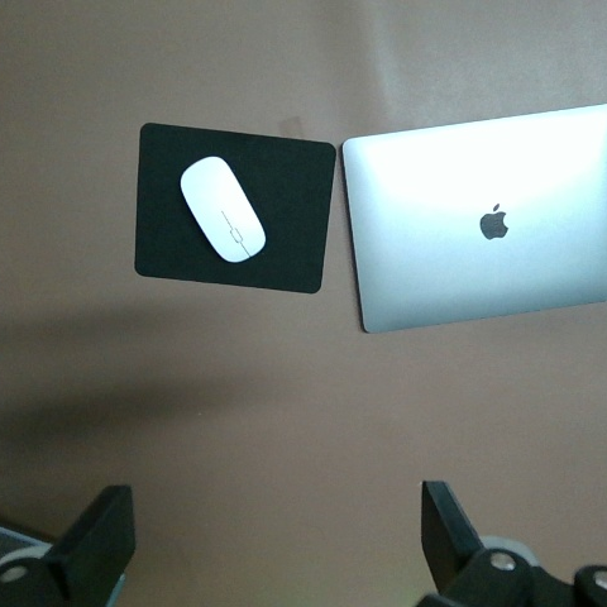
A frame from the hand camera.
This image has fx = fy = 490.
<question>If you want to line up with the silver-grey laptop, is it a left or a right move? Reply in plain English.</question>
<answer>Pretty sure it's right.</answer>
<question>What is the distance between the camera and the silver-grey laptop? Report lengths in cm. Reply in plain English.</question>
<answer>I'd say 52.7 cm.</answer>
